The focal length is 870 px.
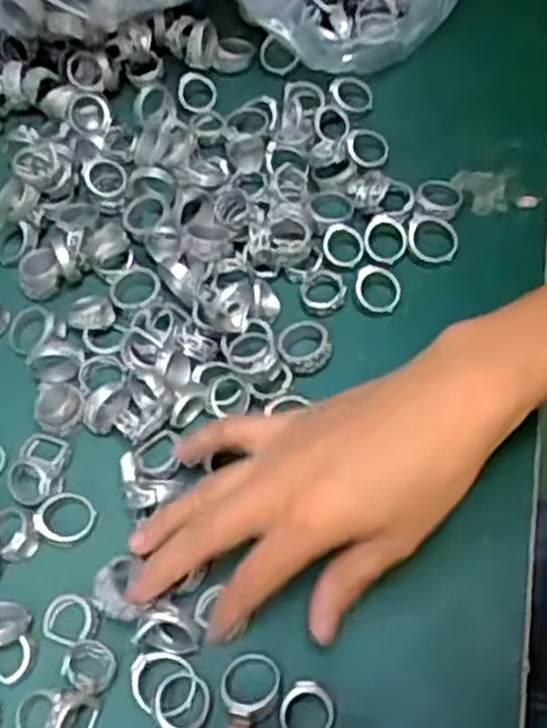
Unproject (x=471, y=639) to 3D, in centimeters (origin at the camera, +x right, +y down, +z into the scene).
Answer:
(8.4, 11.7, 35.8)

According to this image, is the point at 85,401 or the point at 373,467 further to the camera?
the point at 85,401

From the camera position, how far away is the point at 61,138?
20.50 inches

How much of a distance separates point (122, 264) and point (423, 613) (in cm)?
24.4

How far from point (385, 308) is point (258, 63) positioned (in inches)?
7.70

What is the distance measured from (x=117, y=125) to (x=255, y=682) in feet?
1.075

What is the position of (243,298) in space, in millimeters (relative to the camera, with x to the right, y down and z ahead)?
(-15, -31, 434)

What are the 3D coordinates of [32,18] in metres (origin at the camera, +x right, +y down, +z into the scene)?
(-0.134, -0.192, 0.511)

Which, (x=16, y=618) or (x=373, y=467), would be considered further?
(x=16, y=618)

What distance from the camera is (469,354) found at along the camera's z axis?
339 millimetres

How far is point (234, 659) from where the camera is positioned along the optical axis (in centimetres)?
36.1

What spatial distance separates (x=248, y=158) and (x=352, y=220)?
0.072m

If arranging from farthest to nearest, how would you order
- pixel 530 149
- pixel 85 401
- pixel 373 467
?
pixel 530 149, pixel 85 401, pixel 373 467

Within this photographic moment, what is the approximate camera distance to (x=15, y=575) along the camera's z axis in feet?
1.309

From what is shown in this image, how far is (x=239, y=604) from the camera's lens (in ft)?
1.140

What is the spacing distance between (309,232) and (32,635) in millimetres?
238

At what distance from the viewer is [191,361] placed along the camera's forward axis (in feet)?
1.410

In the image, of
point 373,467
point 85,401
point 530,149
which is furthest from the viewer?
point 530,149

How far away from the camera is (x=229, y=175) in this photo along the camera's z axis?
495 millimetres

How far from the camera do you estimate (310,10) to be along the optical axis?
531 mm

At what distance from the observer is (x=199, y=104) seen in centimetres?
53.8

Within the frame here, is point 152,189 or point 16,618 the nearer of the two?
point 16,618

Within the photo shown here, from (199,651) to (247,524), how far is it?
2.69 inches
